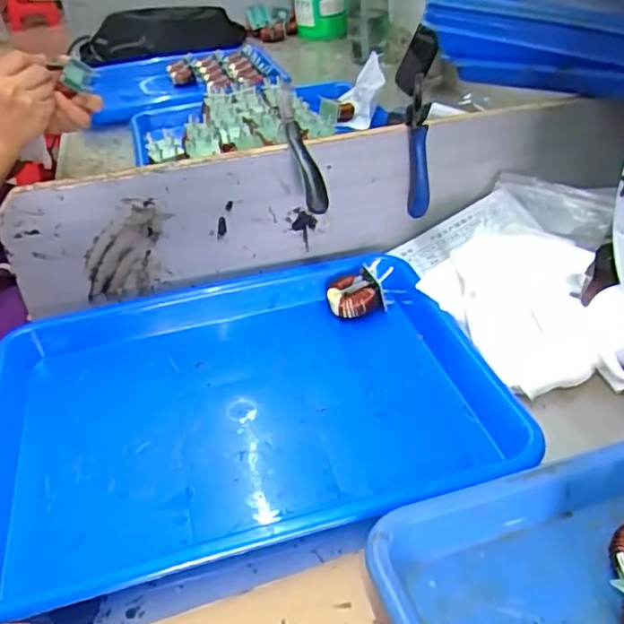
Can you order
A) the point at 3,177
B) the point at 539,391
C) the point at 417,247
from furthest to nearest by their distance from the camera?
the point at 3,177 → the point at 417,247 → the point at 539,391

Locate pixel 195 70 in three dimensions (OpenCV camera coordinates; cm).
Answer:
(-20.8, -42.9, 110.0)

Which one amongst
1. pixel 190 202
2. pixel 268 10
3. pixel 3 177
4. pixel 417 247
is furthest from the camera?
pixel 268 10

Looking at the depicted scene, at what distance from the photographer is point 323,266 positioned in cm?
53.0

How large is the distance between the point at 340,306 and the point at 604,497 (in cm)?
23.3

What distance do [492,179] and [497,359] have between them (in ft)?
0.651

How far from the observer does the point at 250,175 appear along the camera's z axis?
491mm

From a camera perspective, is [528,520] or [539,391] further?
[539,391]

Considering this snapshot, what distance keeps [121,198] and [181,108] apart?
45.3 cm

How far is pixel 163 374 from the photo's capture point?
464mm

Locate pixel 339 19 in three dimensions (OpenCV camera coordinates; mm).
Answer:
(56, -598, 1265)

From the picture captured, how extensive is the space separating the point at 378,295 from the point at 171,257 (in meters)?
0.174

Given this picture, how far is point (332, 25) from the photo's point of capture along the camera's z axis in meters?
1.288

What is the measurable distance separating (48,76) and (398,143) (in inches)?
17.17

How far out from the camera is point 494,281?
17.59 inches

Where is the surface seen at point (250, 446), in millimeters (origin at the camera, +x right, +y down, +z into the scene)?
(-40, 87, 402)

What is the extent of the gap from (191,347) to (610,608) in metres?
0.327

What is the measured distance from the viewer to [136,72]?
3.618 feet

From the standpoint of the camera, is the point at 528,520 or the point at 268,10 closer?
the point at 528,520

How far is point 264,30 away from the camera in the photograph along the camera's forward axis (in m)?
1.324

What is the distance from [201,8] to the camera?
126.1cm

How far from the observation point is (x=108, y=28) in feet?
3.851

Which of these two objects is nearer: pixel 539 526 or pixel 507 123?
pixel 539 526
